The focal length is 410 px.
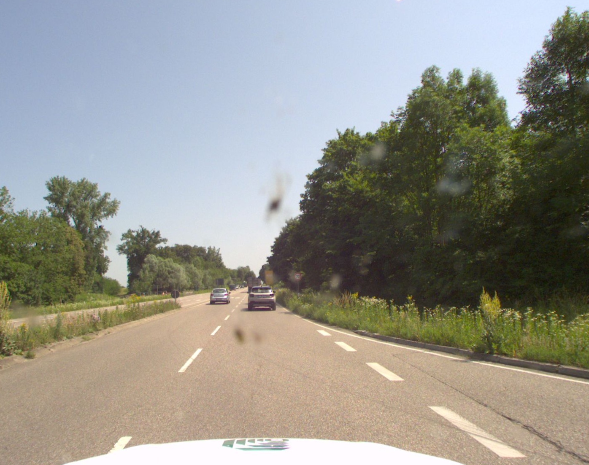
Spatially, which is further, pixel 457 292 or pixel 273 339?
pixel 457 292

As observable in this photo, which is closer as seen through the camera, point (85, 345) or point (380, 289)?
point (85, 345)

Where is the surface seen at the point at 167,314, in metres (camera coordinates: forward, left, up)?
(22.04, 7.23, -4.56)

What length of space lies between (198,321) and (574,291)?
15.0m

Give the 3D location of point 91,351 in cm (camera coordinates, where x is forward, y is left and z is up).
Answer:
(920, 496, -285)

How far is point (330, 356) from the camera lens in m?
8.81

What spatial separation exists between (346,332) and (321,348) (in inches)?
134

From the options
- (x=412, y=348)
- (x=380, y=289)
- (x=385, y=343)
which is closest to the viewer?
(x=412, y=348)

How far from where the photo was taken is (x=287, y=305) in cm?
2858

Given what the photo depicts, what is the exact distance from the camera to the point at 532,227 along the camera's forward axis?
57.3ft

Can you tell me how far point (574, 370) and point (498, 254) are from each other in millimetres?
11506

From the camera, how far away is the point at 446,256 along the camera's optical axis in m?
19.5

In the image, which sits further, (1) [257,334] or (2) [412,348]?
(1) [257,334]

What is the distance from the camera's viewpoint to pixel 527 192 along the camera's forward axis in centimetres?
1561

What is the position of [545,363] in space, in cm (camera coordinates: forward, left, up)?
(759, -441, -234)

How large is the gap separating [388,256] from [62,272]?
2287 inches

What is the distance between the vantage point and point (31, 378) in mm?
6323

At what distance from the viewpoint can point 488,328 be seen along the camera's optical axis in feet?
28.7

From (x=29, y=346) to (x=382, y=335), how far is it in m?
9.11

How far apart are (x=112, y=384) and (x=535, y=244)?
17.2 metres

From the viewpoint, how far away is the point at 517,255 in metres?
18.0

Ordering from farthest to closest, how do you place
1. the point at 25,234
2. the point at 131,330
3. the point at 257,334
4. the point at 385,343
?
the point at 25,234 > the point at 131,330 > the point at 257,334 > the point at 385,343

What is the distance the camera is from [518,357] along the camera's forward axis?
8.19 metres
